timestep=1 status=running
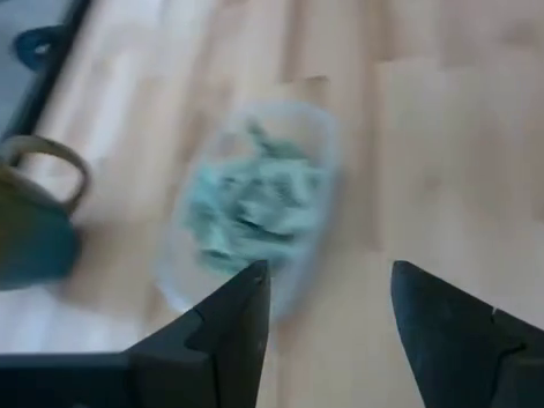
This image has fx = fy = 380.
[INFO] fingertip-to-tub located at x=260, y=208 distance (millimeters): 122
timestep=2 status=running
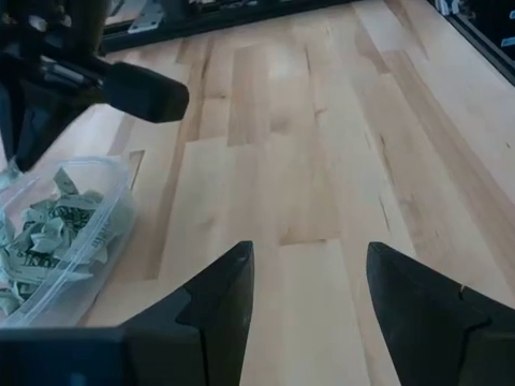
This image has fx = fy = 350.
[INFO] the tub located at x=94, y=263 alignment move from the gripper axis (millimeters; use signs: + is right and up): -138, -69
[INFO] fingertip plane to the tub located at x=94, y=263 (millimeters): 111
